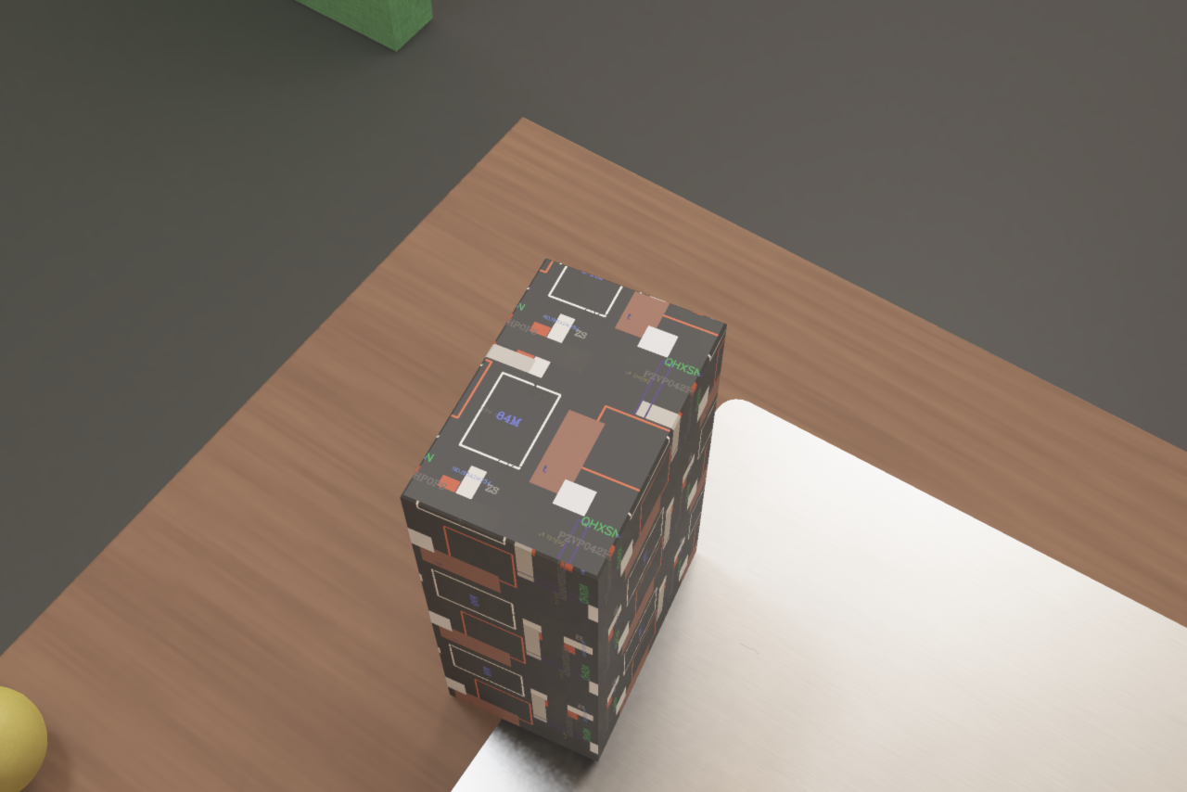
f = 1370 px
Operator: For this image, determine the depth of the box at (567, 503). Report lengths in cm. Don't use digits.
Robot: forty centimetres
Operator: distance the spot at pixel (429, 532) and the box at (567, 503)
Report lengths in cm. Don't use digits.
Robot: four centimetres
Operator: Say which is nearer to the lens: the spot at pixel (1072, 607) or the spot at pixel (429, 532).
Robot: the spot at pixel (429, 532)
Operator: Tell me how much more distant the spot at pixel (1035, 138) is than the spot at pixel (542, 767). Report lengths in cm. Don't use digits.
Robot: one hundred four centimetres
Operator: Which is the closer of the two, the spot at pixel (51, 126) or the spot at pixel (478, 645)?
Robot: the spot at pixel (478, 645)
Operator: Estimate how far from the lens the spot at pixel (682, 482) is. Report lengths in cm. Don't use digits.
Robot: forty-six centimetres
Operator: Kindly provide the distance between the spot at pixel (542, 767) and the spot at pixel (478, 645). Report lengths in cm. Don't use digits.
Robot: seven centimetres
